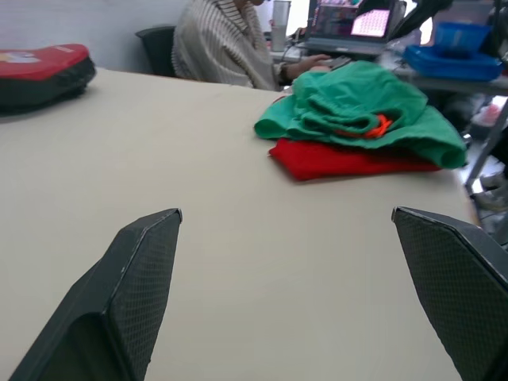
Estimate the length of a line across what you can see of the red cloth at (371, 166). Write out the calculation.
Physical span ≈ 18.6 cm
Endpoints: (275, 158), (427, 171)
Span in the image = sqrt((427 - 275)^2 + (171 - 158)^2) = 153 px
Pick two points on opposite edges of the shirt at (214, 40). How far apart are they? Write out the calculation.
Physical span ≈ 31.2 cm
Endpoints: (175, 35), (267, 47)
Span in the image = sqrt((267 - 175)^2 + (47 - 35)^2) = 93 px
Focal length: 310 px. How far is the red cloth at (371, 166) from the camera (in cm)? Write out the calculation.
Distance from the camera = focal length * physical span / span in the image = 310 * 18.6 / 153 = 37.7 cm
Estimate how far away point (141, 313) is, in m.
0.07
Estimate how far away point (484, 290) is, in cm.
6.2
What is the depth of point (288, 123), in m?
0.45
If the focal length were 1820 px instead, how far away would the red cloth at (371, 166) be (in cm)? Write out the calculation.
Distance from the camera = focal length * physical span / span in the image = 1820 * 18.6 / 153 = 221.3 cm
